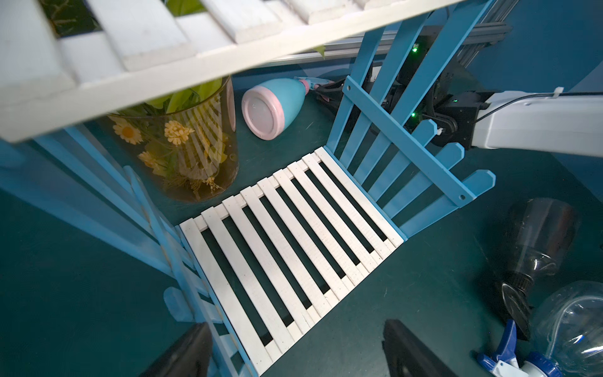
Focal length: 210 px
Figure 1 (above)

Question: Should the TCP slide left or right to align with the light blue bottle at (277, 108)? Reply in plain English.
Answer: Easy: left.

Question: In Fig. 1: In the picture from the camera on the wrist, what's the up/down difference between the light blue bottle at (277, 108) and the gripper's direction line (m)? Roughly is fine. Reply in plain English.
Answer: Around 0.05 metres up, I think.

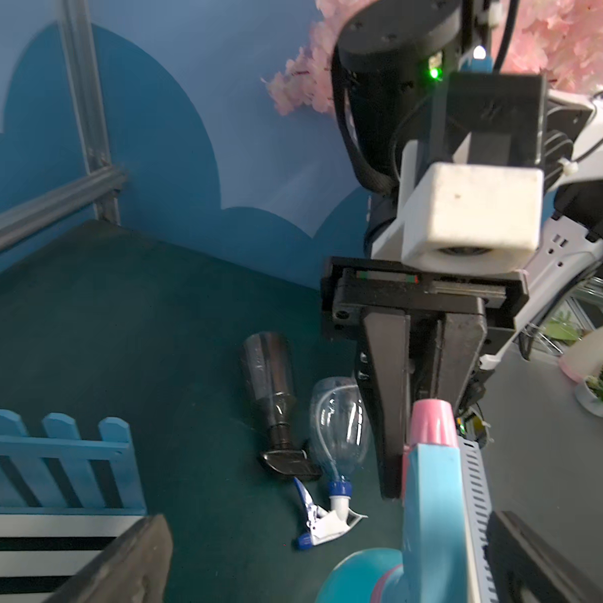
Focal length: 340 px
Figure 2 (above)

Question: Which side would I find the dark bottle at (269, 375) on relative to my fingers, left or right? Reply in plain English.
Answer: It's left for the dark bottle at (269, 375).

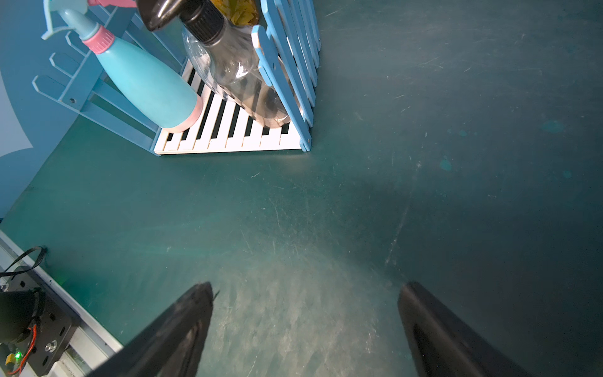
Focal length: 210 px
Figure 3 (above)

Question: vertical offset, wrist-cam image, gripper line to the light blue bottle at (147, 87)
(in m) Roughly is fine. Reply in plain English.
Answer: Nudge it 0.06 metres up.

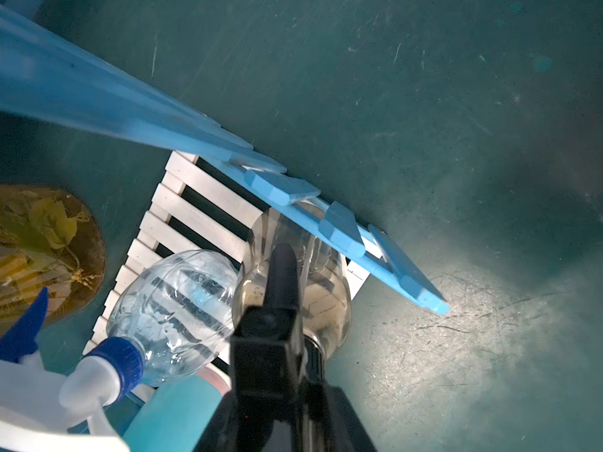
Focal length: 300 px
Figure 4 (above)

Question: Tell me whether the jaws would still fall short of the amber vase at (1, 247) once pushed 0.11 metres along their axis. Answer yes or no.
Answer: yes

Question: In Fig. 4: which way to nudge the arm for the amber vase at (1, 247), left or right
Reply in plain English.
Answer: Confirmed: left.

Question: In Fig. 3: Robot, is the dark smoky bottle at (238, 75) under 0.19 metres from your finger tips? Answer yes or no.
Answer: no

